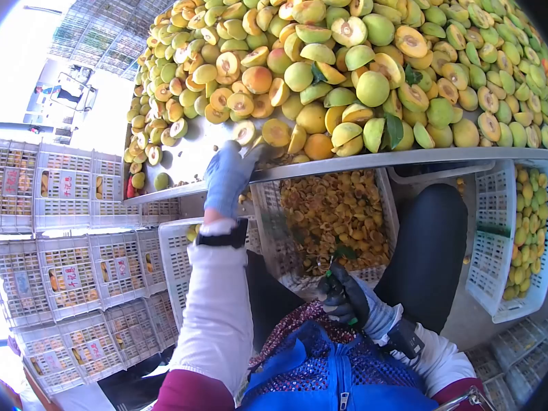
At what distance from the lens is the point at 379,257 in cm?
62.9

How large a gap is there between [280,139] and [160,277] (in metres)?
0.99

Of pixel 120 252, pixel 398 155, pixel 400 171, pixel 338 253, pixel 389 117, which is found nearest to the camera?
pixel 389 117

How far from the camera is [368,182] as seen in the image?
585 millimetres

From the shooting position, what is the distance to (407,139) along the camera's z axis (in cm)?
29.3

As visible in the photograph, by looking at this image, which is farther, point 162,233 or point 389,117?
point 162,233

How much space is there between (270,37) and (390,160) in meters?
0.37

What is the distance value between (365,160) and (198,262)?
310 millimetres

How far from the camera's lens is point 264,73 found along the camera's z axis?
1.163ft

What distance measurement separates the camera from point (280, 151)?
1.363 feet

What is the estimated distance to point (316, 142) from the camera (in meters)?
0.37

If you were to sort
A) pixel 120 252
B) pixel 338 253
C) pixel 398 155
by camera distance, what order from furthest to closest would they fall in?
pixel 120 252
pixel 338 253
pixel 398 155

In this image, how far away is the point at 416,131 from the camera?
10.97 inches

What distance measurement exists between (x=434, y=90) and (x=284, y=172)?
0.35 m

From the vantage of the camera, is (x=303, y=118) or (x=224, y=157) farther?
(x=303, y=118)

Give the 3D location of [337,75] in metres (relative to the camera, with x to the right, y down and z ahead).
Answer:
(0.104, -0.213, 0.286)

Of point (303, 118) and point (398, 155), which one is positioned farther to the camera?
point (303, 118)

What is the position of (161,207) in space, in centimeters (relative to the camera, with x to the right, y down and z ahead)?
(-59.3, 0.8, 100.0)

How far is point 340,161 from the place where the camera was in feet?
1.10

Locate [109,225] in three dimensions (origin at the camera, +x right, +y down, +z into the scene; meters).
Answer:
(-0.712, 0.082, 0.703)

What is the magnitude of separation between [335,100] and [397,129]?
11.5 cm

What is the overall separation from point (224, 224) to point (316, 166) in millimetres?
180

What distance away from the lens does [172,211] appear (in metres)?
1.08
